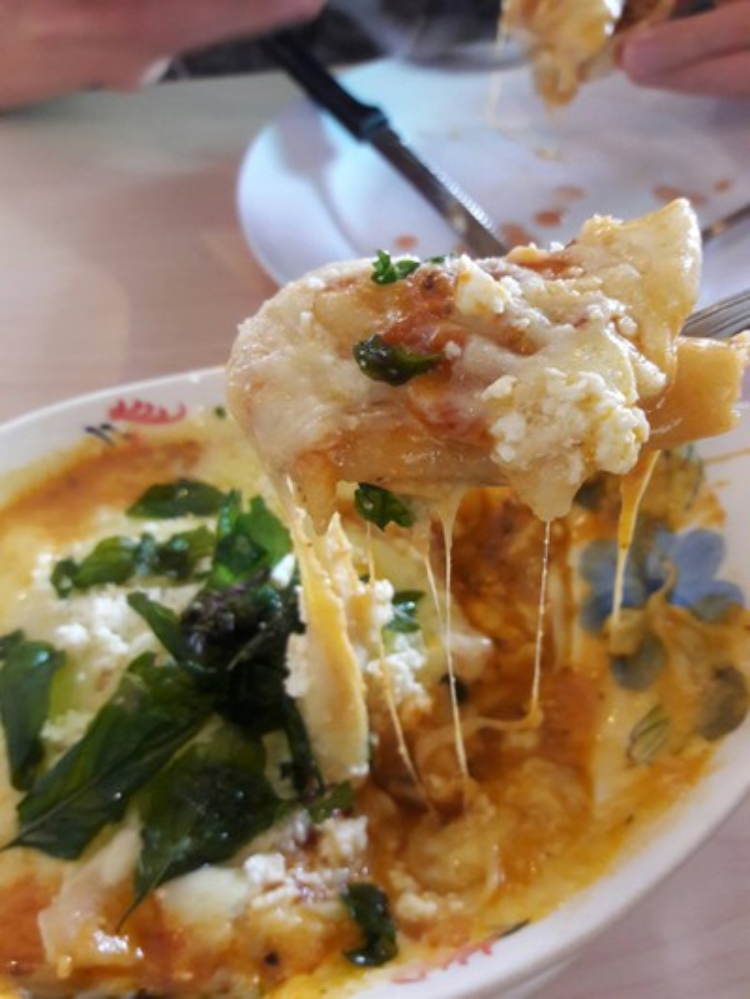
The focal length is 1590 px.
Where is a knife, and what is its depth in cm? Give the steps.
Location: (387, 143)
Opposite edges: (267, 36), (505, 252)
Span in the image = sqrt((505 - 267)^2 + (252 - 36)^2) = 321 px
Actual span ≈ 10.3 cm
Depth = focal length * actual span / span in the image = 1590 * 10.3 / 321 = 51.0 cm
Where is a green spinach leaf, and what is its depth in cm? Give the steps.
Location: (111, 760)
Opposite edges: (34, 846), (186, 675)
Span in the image = sqrt((186 - 34)^2 + (846 - 675)^2) = 229 px
Actual span ≈ 4.8 cm
Depth = focal length * actual span / span in the image = 1590 * 4.8 / 229 = 33.3 cm
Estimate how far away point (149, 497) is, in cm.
39.8
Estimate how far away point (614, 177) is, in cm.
52.9
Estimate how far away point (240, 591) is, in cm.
35.8
